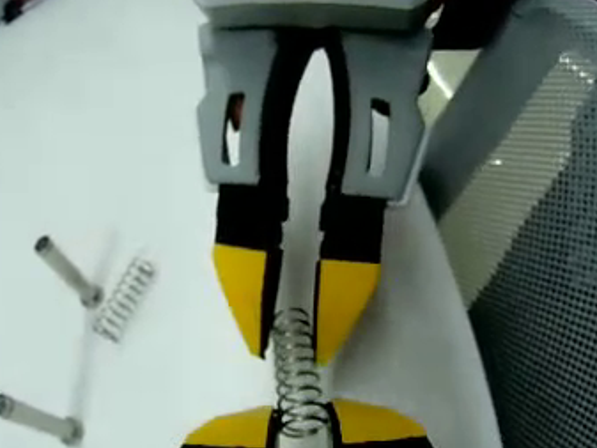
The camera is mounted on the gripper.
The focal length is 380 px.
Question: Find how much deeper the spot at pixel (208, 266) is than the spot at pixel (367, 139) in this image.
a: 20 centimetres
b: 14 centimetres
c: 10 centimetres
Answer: c

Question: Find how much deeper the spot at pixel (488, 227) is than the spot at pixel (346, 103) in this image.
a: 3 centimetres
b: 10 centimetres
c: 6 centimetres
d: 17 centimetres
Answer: b

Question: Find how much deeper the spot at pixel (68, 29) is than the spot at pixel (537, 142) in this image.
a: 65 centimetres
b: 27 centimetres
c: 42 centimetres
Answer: c

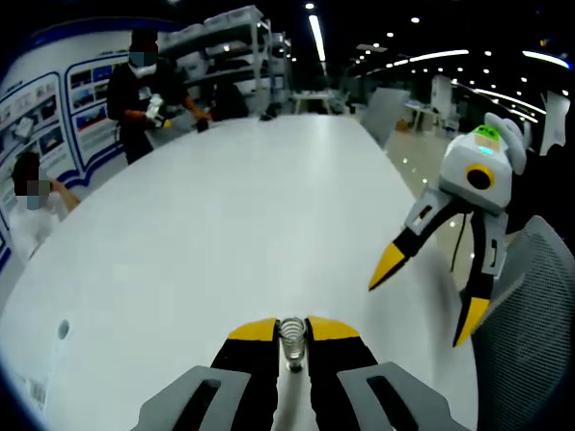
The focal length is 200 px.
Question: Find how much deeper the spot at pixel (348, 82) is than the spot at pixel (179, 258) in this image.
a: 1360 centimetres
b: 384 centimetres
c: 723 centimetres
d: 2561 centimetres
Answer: b

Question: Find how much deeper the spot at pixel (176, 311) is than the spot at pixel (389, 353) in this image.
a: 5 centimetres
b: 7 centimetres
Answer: a

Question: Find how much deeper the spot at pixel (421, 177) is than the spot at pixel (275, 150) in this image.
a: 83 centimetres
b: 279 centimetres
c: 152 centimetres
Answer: c

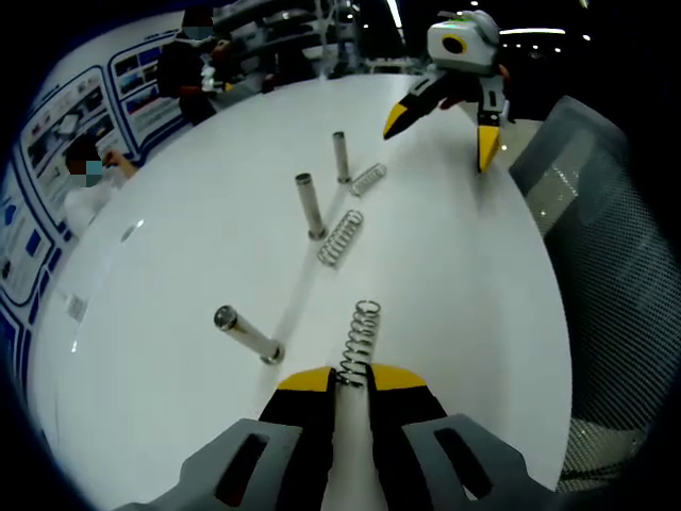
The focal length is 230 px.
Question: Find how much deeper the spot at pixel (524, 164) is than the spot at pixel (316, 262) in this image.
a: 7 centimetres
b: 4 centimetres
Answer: b

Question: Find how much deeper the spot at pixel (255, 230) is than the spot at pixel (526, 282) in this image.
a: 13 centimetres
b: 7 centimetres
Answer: b

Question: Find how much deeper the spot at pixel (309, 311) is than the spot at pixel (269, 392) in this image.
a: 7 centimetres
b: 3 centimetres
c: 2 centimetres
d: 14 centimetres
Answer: b

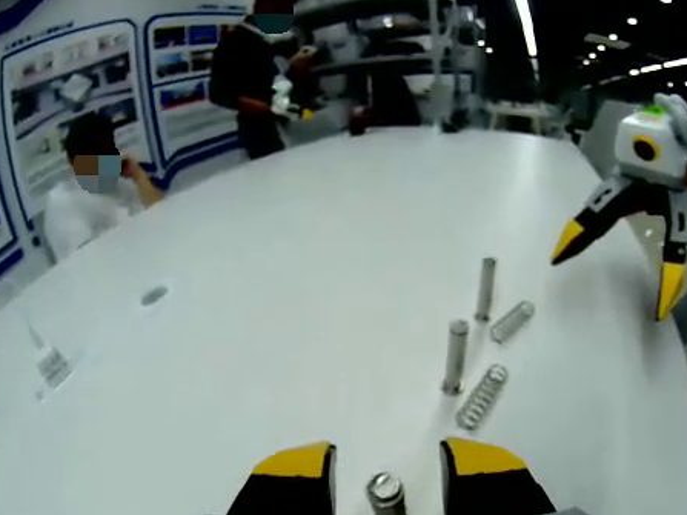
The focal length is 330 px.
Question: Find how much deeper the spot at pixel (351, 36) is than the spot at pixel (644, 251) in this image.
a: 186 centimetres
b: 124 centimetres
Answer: a

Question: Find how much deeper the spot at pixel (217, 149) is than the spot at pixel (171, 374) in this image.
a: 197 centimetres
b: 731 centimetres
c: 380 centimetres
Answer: a

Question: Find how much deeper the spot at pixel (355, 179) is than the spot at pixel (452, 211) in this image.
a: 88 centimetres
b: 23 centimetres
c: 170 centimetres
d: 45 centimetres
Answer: b

